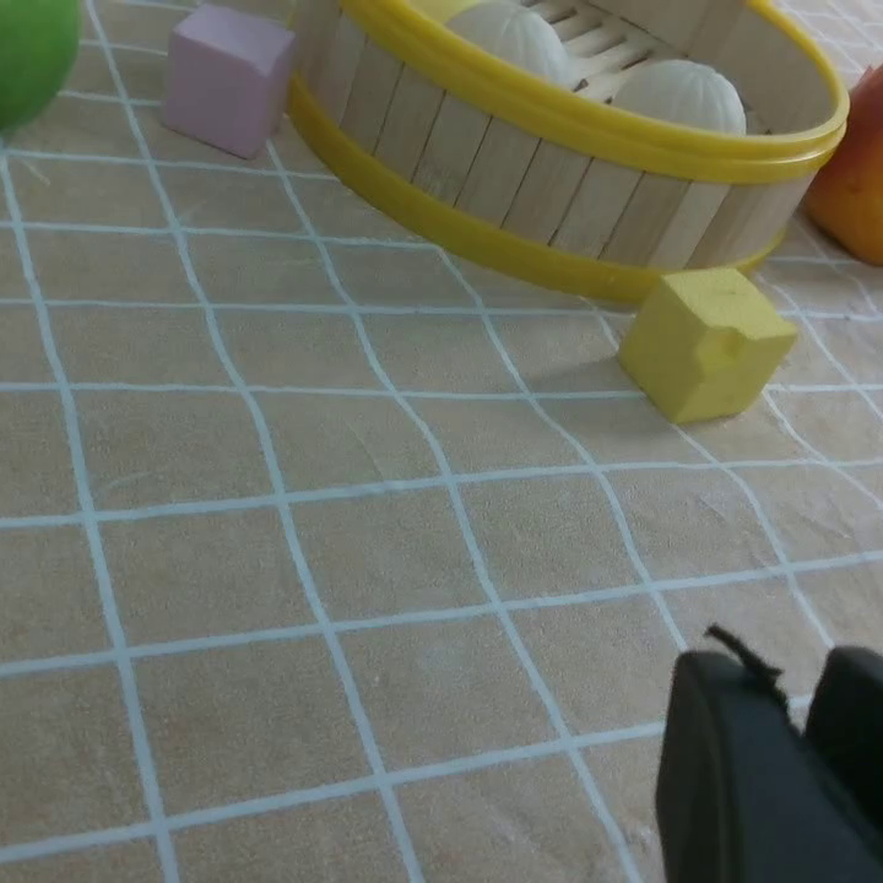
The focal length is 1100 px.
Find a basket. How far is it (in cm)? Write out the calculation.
Position in the image: (592, 198)
Opposite edges: (314, 150), (832, 150)
Span in the image = 832 − 314 = 518 px
Physical span ≈ 18.2 cm
Distance = focal length × physical span ÷ span in the image = 1100 × 18.2 ÷ 518 = 38.6 cm
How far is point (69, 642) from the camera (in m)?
0.235
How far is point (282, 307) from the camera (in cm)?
33.5
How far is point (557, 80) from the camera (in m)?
0.378
